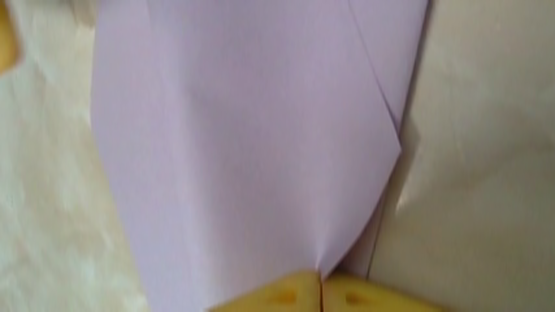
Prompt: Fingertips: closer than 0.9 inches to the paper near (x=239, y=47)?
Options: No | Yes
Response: No

